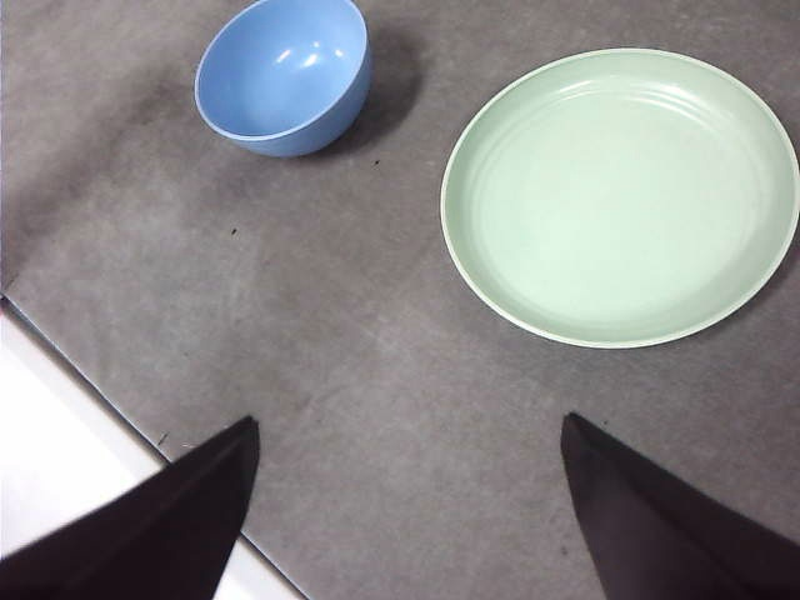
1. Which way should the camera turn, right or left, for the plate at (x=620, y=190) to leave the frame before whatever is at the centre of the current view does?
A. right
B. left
B. left
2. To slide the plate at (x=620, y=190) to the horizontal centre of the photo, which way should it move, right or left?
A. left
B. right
A. left
